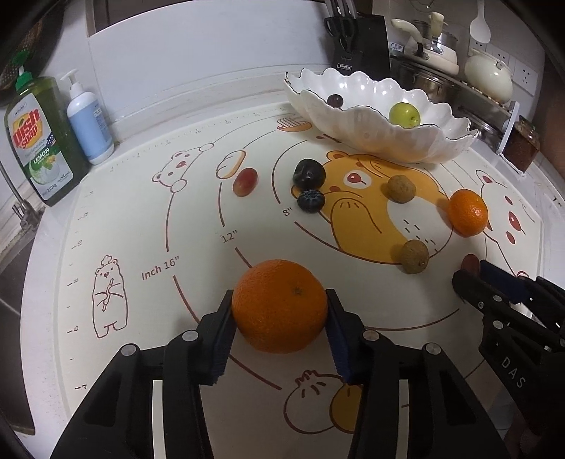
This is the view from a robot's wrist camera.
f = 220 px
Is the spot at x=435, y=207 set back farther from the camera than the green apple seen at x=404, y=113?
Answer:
no
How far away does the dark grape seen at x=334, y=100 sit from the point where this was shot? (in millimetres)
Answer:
about 289 mm
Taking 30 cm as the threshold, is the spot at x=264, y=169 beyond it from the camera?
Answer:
no
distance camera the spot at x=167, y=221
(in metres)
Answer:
about 0.172 m
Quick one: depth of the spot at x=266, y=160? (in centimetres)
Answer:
about 22.2 cm
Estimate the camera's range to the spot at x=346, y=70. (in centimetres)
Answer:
about 36.5 cm
